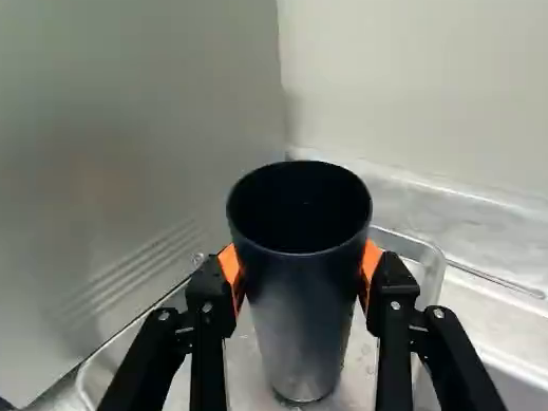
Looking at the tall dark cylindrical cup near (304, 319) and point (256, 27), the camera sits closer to the tall dark cylindrical cup near (304, 319).
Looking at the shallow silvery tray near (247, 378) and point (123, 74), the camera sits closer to point (123, 74).
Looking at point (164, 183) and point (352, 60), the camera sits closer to point (164, 183).
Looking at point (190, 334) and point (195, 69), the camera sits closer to point (190, 334).
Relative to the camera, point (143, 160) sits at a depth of 21.5 centimetres.
